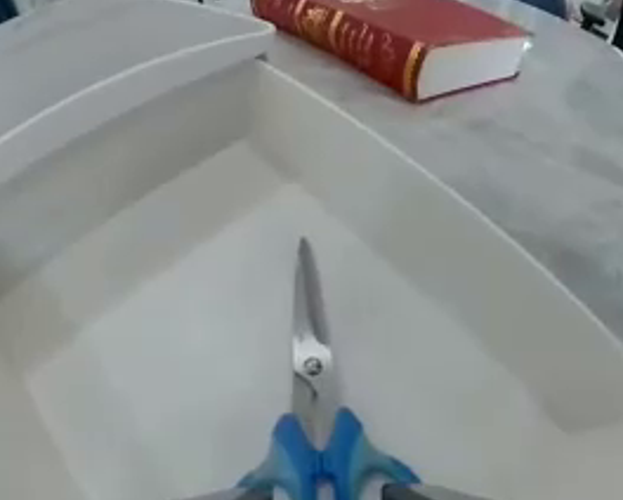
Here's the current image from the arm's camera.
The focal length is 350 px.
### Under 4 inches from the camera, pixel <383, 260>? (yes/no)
no

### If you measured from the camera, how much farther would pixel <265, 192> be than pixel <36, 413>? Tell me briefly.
2.8 inches behind.

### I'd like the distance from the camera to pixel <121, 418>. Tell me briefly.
Around 4.7 inches.

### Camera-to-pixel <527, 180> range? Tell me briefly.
Approximately 9.2 inches.

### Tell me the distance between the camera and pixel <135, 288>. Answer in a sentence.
Its depth is about 6.0 inches.

